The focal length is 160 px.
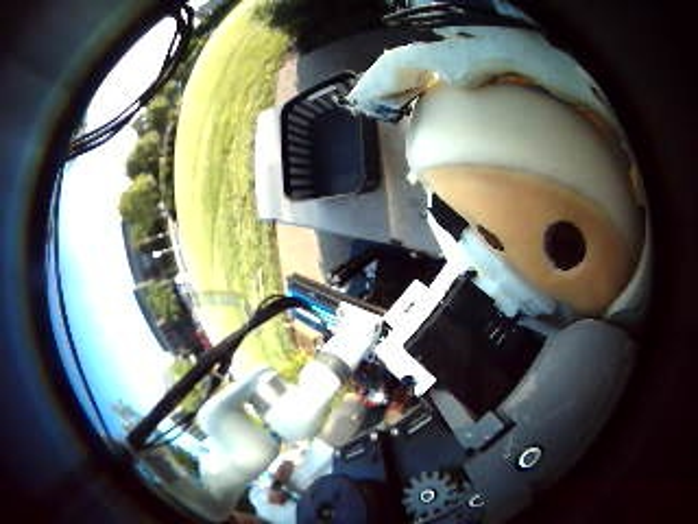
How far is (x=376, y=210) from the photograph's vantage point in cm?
52.2

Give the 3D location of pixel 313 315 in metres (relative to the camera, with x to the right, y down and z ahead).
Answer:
(-0.124, 0.205, 0.558)

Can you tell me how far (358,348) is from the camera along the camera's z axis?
381 mm

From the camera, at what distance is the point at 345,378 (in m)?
0.328

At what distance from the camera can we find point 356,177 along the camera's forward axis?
1.657 feet

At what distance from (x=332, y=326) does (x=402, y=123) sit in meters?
0.667

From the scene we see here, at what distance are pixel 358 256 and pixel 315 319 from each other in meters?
0.288

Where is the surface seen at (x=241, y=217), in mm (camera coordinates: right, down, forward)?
(-1483, -556, 2006)

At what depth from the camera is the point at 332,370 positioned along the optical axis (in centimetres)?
32.1

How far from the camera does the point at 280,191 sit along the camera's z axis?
2.338 feet

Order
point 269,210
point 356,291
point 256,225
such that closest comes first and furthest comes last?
point 269,210, point 356,291, point 256,225

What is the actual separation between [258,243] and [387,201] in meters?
1.899

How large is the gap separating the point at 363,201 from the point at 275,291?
76.07 inches

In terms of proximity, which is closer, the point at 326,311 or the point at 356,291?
the point at 326,311

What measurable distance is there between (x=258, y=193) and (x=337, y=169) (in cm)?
52.9

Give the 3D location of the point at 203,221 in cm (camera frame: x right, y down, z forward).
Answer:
(-334.0, -82.9, 299.8)

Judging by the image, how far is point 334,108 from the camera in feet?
1.493

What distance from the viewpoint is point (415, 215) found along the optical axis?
463 millimetres

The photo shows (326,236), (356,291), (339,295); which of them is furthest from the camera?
(326,236)

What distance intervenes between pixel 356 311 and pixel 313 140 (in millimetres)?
622

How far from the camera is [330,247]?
1.358m

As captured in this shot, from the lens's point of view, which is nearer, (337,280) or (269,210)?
(337,280)
